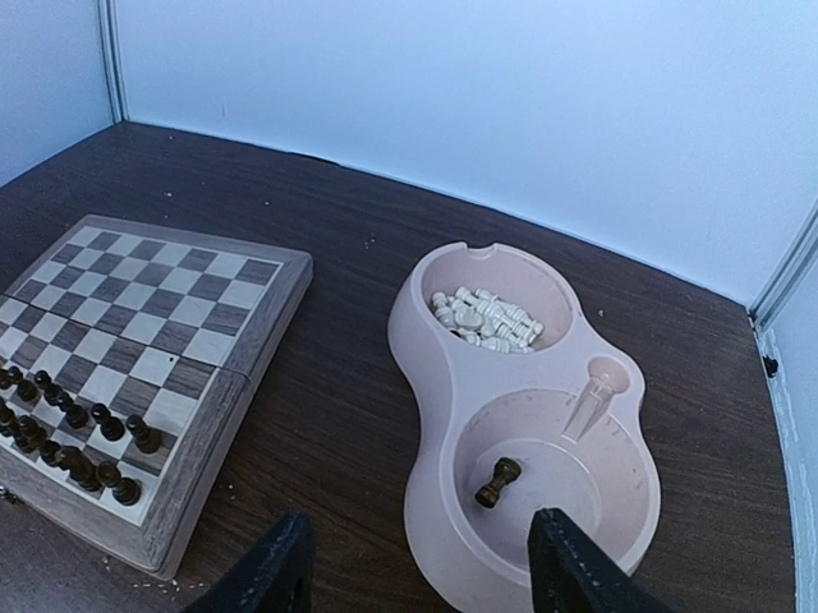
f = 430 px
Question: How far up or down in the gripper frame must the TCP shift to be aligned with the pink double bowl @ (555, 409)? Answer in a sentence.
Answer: You'd move 3.4 in down.

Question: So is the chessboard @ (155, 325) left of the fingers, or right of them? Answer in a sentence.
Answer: I'm going with left.

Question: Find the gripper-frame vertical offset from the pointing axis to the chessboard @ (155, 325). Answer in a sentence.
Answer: Shift 1.8 in down.

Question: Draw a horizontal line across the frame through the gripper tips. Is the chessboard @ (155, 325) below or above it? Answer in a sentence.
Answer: The chessboard @ (155, 325) appears above the gripper tips in the frame.

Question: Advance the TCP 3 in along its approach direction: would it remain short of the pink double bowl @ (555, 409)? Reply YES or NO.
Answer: YES.

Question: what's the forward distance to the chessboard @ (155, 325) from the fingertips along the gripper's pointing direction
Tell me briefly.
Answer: Something like 7.8 in.

